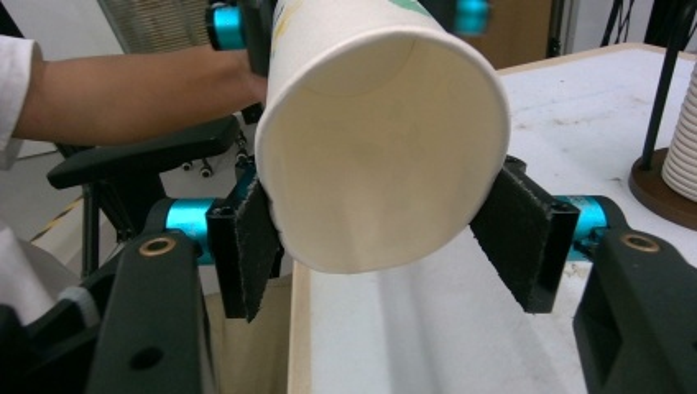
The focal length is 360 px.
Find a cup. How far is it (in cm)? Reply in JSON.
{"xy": [380, 148], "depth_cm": 13.0}
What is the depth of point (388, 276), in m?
0.254
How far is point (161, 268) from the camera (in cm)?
6.4
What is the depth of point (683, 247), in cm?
22.6
